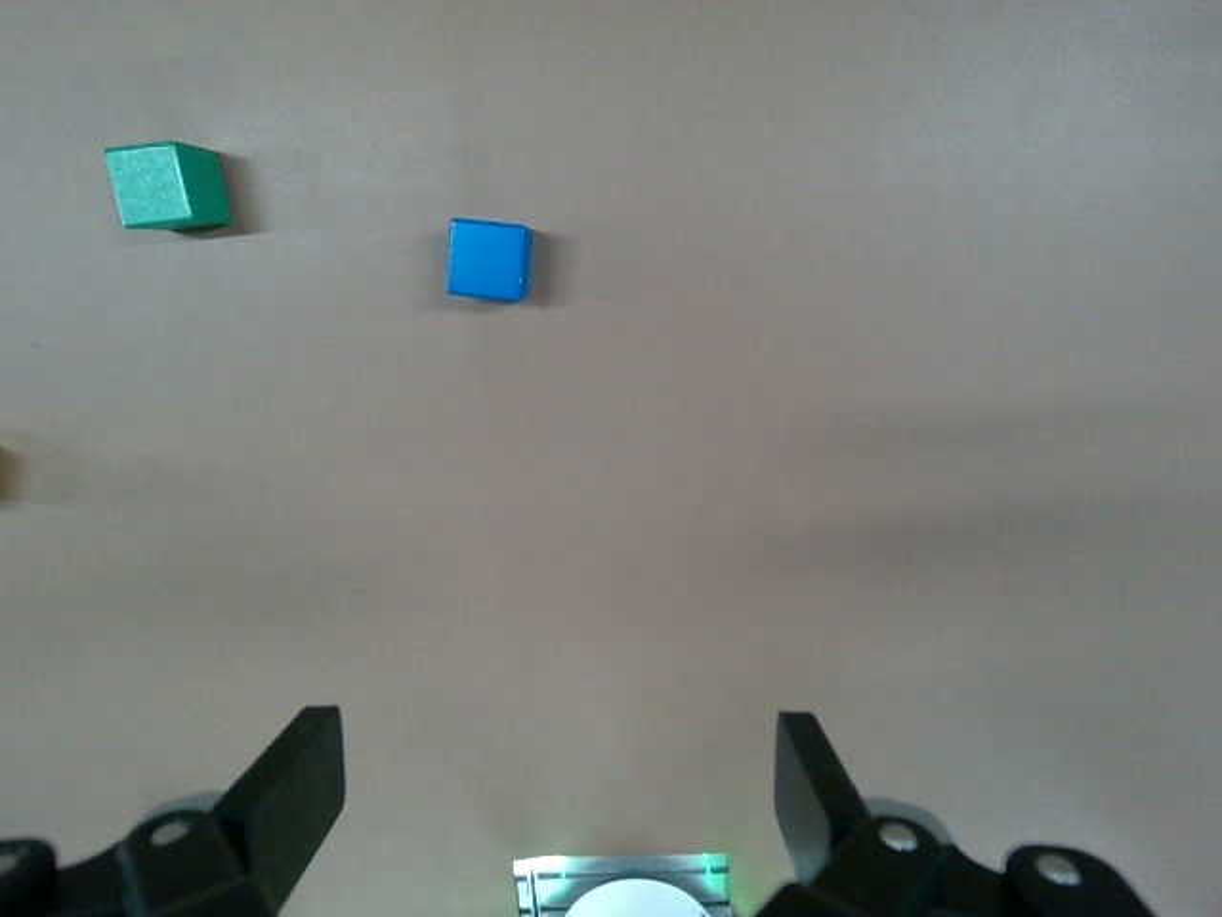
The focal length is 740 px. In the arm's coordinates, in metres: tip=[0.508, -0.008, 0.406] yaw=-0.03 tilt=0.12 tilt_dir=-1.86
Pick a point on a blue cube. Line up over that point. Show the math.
Blue cube: at (491, 262)
Spot straight below the gripper: (612, 414)
Error right in the image: about -0.077 m
Error up in the image: about 0.111 m
Image right, in the arm's axes = (cos(yaw), sin(yaw)) = (cos(-0.03), sin(-0.03)) = (1.000, -0.030)
Image up, in the arm's axes = (-sin(yaw), cos(yaw)) = (0.030, 1.000)
Move = error right * image right + error up * image up = -0.077 * (1.000, -0.030) + 0.111 * (0.030, 1.000) = (-0.074, 0.113) m
Target = tip + move = (0.508, -0.008) + (-0.074, 0.113) = (0.434, 0.105) m
Distance to move = sqrt((-0.074)^2 + 0.113^2) = 0.135 m
Lined up to begin with (within 0.02 m)? 0.135 >= 0.02, so no
